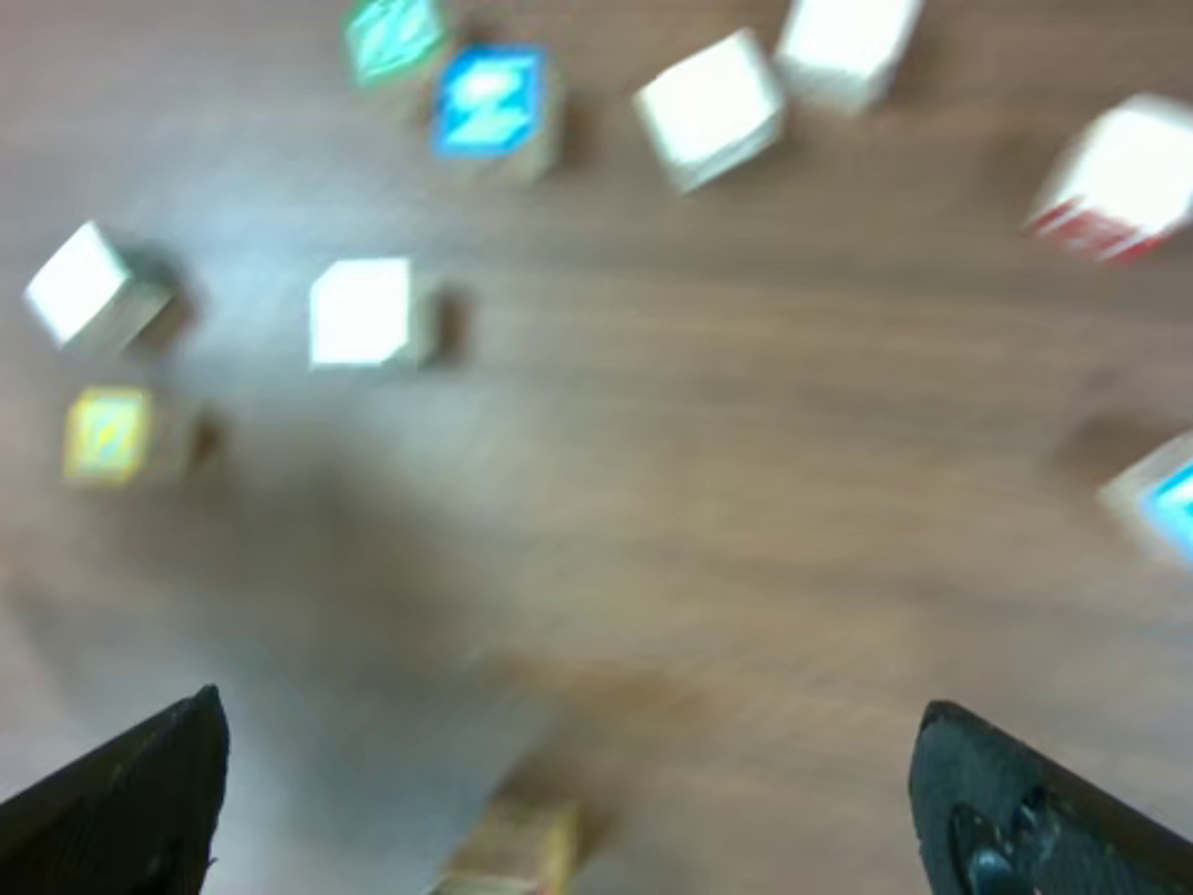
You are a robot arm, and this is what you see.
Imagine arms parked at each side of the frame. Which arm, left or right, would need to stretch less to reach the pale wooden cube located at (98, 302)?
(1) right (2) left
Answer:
2
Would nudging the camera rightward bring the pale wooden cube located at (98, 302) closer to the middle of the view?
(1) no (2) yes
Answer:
1
